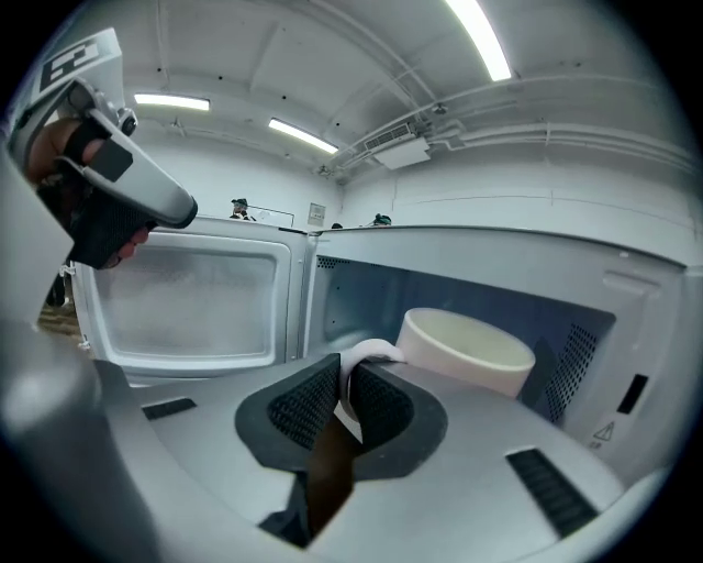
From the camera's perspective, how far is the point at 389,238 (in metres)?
0.134

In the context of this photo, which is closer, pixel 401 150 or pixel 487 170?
pixel 487 170

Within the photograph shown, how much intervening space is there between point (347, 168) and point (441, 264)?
4551 millimetres

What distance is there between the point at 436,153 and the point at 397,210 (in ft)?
4.266

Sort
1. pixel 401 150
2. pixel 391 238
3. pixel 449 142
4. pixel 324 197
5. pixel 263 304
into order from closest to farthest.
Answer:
1. pixel 391 238
2. pixel 263 304
3. pixel 449 142
4. pixel 401 150
5. pixel 324 197

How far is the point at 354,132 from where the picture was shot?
2661mm

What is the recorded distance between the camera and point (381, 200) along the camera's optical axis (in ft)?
10.975

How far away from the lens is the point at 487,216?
1835mm

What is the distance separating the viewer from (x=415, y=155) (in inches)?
90.45

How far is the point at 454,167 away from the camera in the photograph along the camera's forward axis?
84.92 inches

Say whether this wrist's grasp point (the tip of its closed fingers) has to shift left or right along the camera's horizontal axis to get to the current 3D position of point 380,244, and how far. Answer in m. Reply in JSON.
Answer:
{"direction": "right", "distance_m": 0.035}

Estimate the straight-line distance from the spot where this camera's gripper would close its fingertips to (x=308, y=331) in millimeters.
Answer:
152

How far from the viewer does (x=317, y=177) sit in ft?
12.769

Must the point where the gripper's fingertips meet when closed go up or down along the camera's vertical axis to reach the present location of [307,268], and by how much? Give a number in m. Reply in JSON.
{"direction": "up", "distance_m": 0.064}

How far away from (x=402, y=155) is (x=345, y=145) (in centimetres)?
121.3

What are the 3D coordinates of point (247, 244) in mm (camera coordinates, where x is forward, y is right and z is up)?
(182, -121, 38)

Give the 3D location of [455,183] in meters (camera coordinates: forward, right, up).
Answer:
(2.167, 1.702, 1.479)

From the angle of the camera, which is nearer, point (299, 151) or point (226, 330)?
point (226, 330)

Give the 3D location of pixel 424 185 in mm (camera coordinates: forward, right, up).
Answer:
(2589, 1360, 1618)

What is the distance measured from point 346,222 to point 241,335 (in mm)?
4261

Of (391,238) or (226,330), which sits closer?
(391,238)

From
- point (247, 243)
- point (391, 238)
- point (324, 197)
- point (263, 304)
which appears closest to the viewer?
point (391, 238)

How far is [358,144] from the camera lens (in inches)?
109.48

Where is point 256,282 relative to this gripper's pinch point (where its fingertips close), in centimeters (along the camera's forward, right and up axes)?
(9.7, -11.4, 4.5)

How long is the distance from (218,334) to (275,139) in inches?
159.83

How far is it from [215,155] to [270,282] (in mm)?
4227

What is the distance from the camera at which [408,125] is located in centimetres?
179.8
